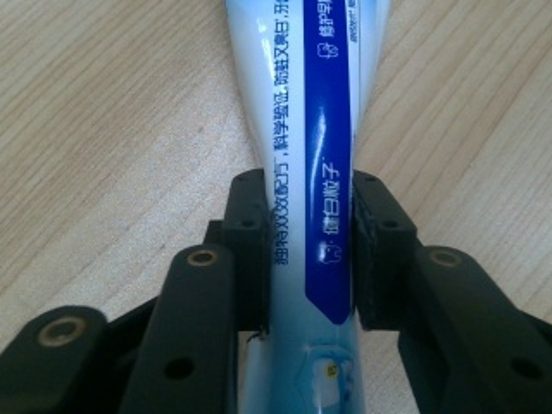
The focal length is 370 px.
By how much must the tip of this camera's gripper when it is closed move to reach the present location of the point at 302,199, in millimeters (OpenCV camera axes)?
(-5, -8, -24)

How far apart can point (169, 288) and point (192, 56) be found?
0.297 ft

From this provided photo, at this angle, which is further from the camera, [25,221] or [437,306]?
[25,221]

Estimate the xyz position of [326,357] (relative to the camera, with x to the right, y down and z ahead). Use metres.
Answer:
(0.011, 0.034, 0.084)

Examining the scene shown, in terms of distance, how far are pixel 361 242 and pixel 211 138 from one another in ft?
0.211

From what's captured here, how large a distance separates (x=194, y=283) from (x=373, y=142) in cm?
8.4

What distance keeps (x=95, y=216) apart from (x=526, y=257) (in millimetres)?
144

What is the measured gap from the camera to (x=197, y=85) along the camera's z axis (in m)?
0.126

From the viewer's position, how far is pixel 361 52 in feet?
0.314

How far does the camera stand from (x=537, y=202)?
0.418 ft

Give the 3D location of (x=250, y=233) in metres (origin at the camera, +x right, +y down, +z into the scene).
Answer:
(-0.005, 0.006, 0.078)

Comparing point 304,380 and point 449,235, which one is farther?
point 449,235

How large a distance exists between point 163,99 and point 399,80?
0.081 m

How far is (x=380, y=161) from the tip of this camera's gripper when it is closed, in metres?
0.035

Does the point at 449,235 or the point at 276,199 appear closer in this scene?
the point at 276,199

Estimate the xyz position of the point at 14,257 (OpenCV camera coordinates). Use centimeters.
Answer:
(-8.2, 1.6, 11.7)

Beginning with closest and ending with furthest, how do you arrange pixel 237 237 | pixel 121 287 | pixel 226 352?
pixel 226 352, pixel 237 237, pixel 121 287

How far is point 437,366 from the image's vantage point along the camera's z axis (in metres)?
0.065

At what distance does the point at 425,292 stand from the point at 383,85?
0.278 feet

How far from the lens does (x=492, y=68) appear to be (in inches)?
5.20

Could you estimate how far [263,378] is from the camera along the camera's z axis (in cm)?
8.7

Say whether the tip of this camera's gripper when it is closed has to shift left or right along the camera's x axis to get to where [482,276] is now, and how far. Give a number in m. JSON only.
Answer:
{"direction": "right", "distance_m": 0.027}

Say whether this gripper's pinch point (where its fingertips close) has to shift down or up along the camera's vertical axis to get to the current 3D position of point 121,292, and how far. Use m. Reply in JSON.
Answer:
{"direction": "down", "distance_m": 0.020}

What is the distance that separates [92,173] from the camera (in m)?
0.121

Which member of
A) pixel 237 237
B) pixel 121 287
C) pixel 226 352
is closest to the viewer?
pixel 226 352

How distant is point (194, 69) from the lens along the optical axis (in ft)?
0.414

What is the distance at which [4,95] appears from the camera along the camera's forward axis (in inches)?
4.79
